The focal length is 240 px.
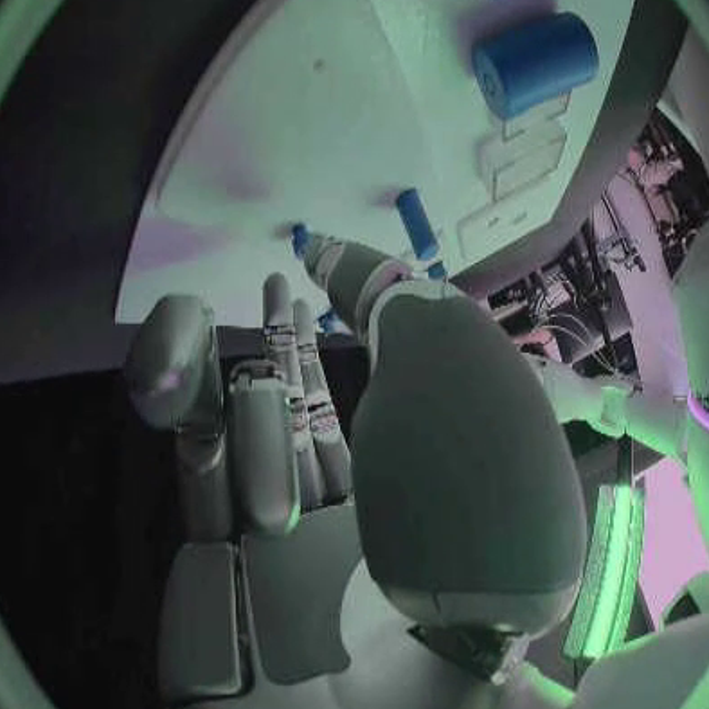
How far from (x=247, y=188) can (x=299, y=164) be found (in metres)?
0.029

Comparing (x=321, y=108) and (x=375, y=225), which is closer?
(x=321, y=108)

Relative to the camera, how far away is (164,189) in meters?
0.085

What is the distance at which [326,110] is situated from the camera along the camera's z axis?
8.9 cm

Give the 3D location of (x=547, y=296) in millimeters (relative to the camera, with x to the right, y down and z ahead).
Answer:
(1152, -288, 1151)

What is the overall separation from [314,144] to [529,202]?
255 mm

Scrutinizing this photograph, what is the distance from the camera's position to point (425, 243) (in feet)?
0.456

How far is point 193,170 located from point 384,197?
11.9 cm

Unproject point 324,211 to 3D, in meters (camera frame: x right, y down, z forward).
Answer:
(-0.020, -0.074, 0.147)

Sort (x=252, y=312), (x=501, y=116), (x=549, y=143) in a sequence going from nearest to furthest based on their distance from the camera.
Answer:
(x=501, y=116), (x=549, y=143), (x=252, y=312)

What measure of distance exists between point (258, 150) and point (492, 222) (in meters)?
0.242

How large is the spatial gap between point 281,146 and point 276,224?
0.046 metres

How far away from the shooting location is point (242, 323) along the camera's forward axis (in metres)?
0.232

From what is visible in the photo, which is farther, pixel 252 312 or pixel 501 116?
pixel 252 312

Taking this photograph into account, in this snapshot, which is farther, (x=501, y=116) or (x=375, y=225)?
(x=375, y=225)

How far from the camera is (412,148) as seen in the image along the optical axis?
0.124 metres

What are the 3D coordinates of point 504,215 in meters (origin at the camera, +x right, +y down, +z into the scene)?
(0.165, -0.125, 0.220)

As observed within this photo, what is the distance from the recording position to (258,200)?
118mm

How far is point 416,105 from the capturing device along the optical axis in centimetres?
9.8

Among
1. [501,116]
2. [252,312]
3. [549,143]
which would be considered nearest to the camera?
[501,116]

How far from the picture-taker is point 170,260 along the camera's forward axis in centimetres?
11.9

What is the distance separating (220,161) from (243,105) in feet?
0.081

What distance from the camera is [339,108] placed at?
9.0 centimetres
